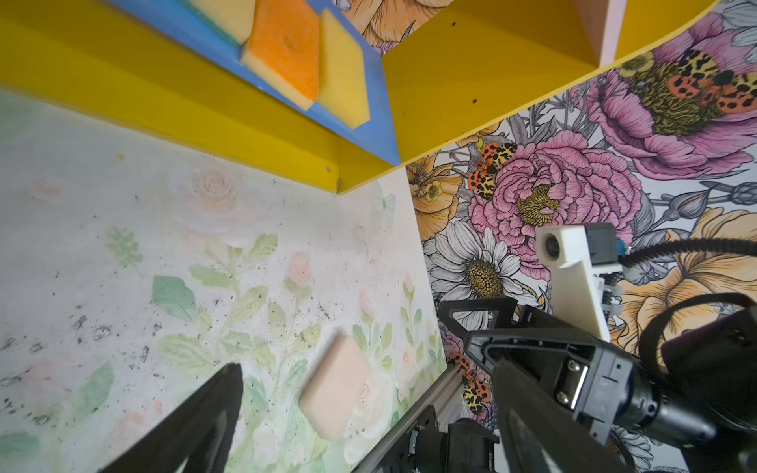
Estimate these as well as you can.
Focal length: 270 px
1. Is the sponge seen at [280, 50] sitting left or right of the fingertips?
Left.
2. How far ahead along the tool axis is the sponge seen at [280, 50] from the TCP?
0.212 metres.
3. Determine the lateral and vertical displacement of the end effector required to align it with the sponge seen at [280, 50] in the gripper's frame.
Left by 0.074 metres, then up by 0.113 metres.
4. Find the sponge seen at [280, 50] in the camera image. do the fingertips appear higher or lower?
Lower.
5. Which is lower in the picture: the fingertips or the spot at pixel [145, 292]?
The fingertips.
